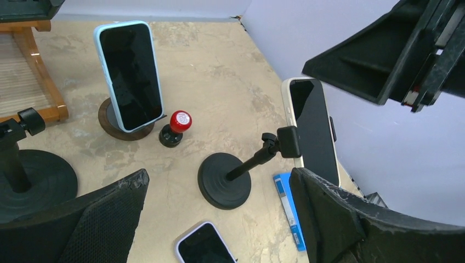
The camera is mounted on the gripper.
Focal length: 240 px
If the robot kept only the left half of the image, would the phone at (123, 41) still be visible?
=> Yes.
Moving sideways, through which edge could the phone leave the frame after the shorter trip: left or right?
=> Left.
